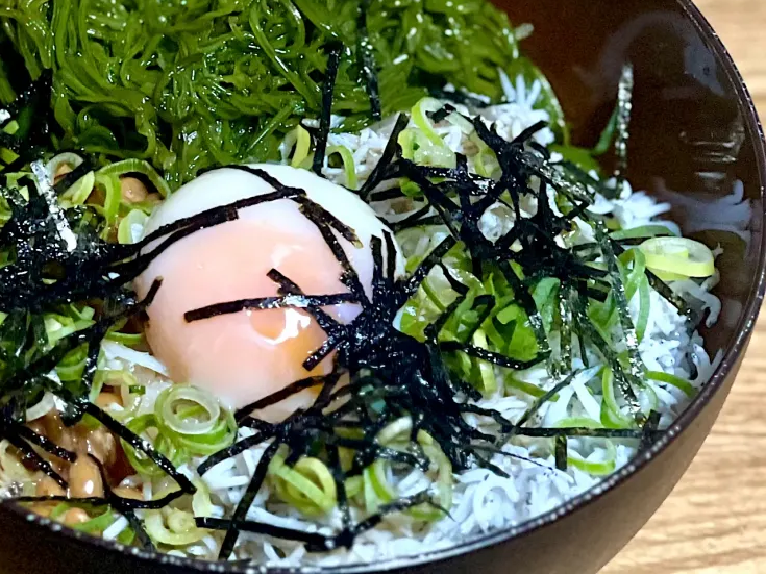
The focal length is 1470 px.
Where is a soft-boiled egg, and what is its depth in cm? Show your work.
Position in the image: (244, 275)
Edge pixels: (190, 381), (319, 177)
Span in pixels = sqrt((319 - 190)^2 + (381 - 177)^2) = 241 px
Real span ≈ 3.9 cm
Distance from the camera = focal length * real span / span in pixels = 1470 * 3.9 / 241 = 23.8 cm
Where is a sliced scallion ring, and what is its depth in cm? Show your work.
Position in the image: (194, 420)
Edge pixels: (157, 399), (232, 441)
Span in pixels = sqrt((232 - 157)^2 + (441 - 399)^2) = 86 px
Real span ≈ 1.3 cm
Distance from the camera = focal length * real span / span in pixels = 1470 * 1.3 / 86 = 22.2 cm
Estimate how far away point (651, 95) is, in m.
0.27
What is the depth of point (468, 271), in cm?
24.4
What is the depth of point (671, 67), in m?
0.26
